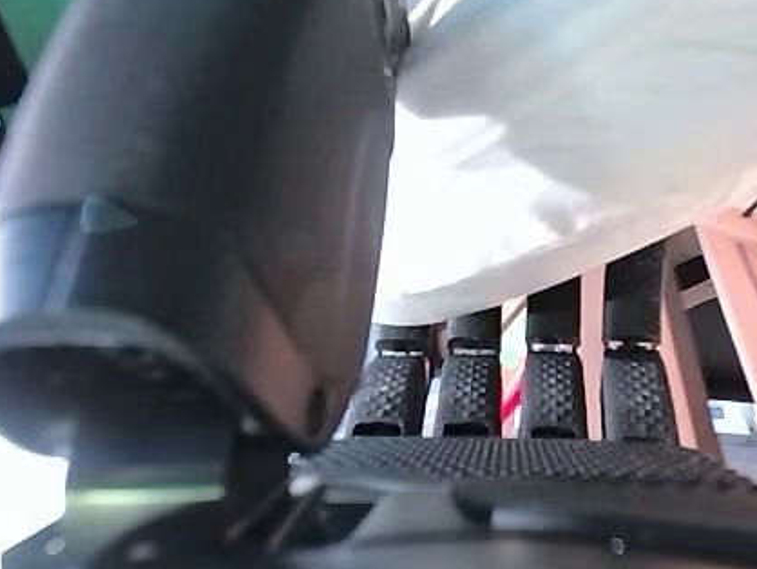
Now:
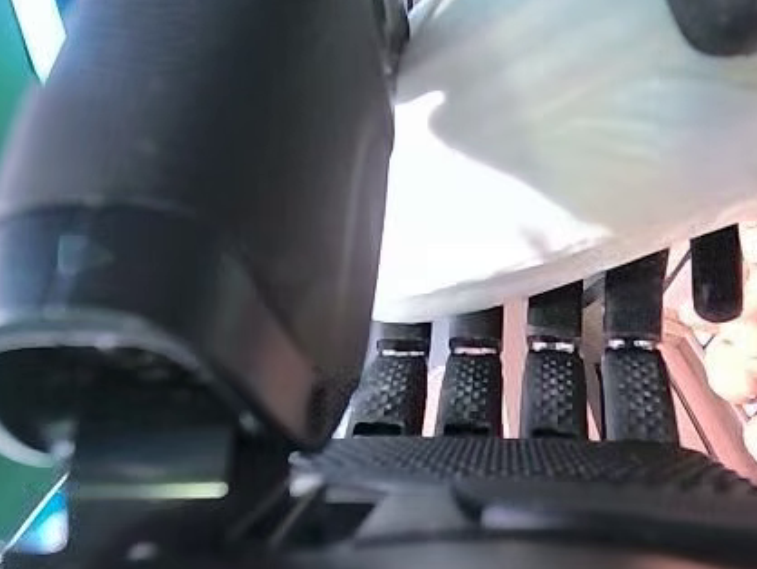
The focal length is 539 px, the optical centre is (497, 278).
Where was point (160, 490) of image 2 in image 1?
moved
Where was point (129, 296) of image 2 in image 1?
on the gripper
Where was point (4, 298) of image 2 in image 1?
moved
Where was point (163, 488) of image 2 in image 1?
moved
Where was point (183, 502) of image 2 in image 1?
moved
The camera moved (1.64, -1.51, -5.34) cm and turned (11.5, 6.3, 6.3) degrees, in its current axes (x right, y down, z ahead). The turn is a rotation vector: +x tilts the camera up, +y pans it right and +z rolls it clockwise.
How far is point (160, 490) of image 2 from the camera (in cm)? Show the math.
Match in image 1: it moved, so can't triangulate
Estimated depth ≈ 5.1 cm
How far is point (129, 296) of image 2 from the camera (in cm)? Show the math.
Match in image 1: it moves with the camera, so can't triangulate
Estimated depth ≈ 4.6 cm
